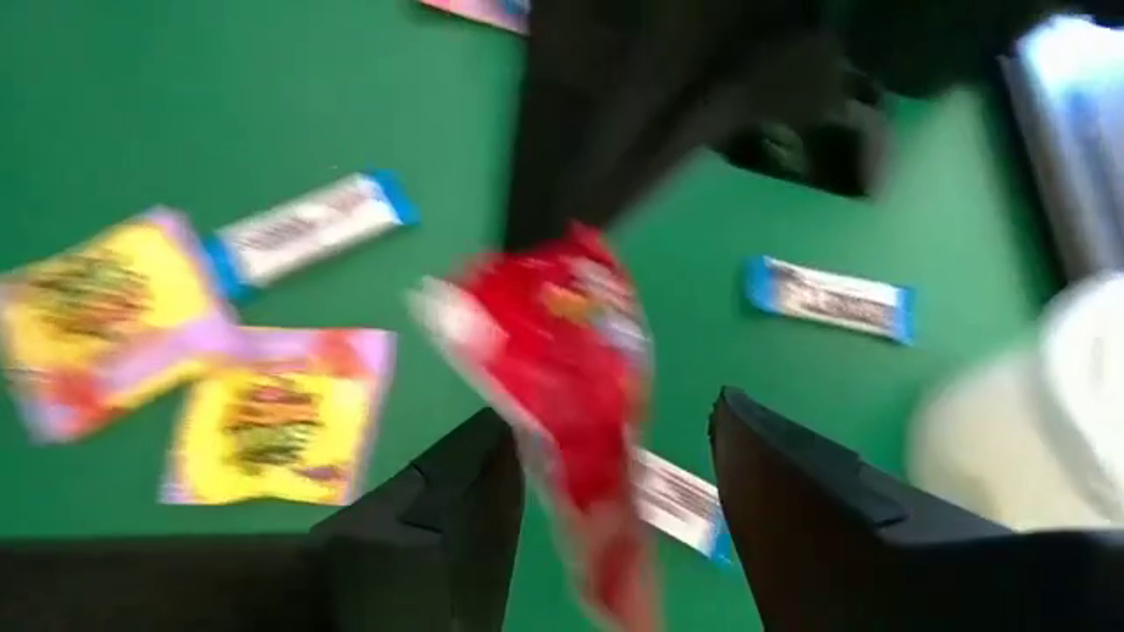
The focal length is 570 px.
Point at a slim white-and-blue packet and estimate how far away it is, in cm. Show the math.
Position in the image: (856, 304)
Endpoints: (744, 280), (912, 316)
Apparent span = sqrt((912 - 744)^2 + (316 - 280)^2) = 172 px
Physical span: about 9.9 cm
Distance = focal length * physical span / apparent span = 570 * 9.9 / 172 = 32.8 cm
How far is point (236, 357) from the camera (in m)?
0.250
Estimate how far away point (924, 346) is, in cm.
31.6
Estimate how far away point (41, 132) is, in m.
0.275
